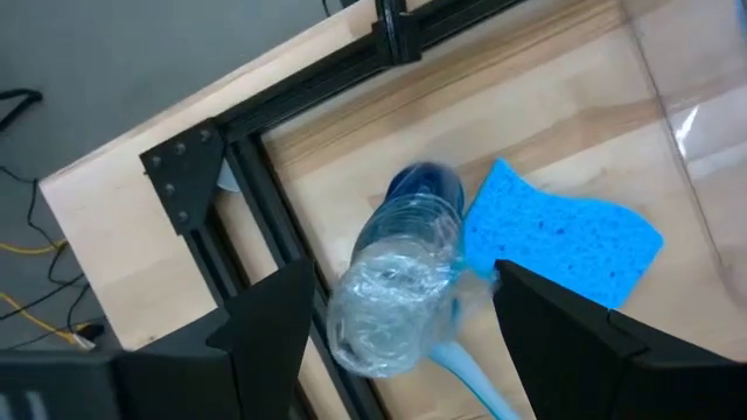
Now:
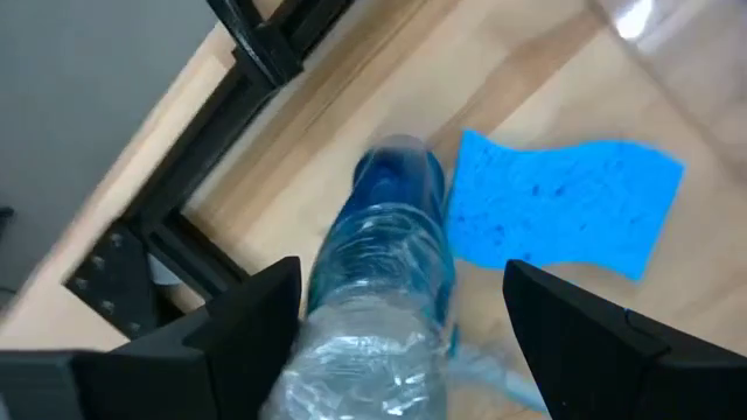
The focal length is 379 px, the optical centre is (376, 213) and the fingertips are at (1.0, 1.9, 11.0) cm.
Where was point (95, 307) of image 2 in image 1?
[156, 186]
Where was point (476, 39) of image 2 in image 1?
[558, 89]
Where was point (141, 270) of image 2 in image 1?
[213, 167]
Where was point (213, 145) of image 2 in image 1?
[318, 90]
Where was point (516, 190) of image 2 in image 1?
[526, 220]
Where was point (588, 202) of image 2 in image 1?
[581, 247]
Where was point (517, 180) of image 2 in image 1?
[529, 212]
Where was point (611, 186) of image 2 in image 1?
[602, 239]
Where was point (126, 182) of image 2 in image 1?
[228, 94]
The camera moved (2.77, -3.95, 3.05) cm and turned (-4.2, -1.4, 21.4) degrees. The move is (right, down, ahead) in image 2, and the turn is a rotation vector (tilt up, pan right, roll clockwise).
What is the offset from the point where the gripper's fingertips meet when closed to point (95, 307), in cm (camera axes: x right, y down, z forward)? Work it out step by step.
In image 1: (156, 186)
Lens distortion: small
With the camera's turn undone = (156, 186) rotated by (4.2, 1.4, -21.4) degrees = (168, 239)
Shift in x = 168 − 95 = 73 px
Pixels from centre = 168 − 376 = -208 px
Depth = (focal length × move right − pixels from centre × move ahead) ÷ shift = (379 × 2.77 − (-208) × 3.05) ÷ 73 = (1049.83 − (-634.4)) ÷ 73 = 1684.23 ÷ 73 = 23.1 cm
Right of the camera ≈ -17.4 cm
Down from the camera ≈ 5.8 cm
Offset = (right, down, depth) − fingertips = (-17.4, 5.8, 23.1) − (1.0, 1.9, 11.0) = (-18.4, 3.9, 12.1) cm
Between the fingers? no
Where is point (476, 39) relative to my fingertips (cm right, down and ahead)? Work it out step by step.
In image 1: (558, 89)
Lens distortion: small
With the camera's turn undone = (558, 89) rotated by (4.2, 1.4, -21.4) degrees = (510, -7)
Shift in y = -7 − 39 = -46 px
Pixels from centre = -7 − 213 = -220 px
Depth = (focal length × move down − pixels from centre × move ahead) ÷ shift = (379 × (-3.95) − (-220) × 3.05) ÷ (-46) = (-1497.05 − (-671)) ÷ (-46) = -826.05 ÷ (-46) = 18.0 cm
Right of the camera = (x − centre x) × depth ÷ focal length = (476 − 376) × 18.0 ÷ 379 = 4.7 cm
Down from the camera = (y − centre y) × depth ÷ focal length = (39 − 213) × 18.0 ÷ 379 = -8.3 cm
Offset = (right, down, depth) − fingertips = (4.7, -8.3, 18.0) − (1.0, 1.9, 11.0) = (3.7, -10.2, 7.0) cm
Between the fingers? no
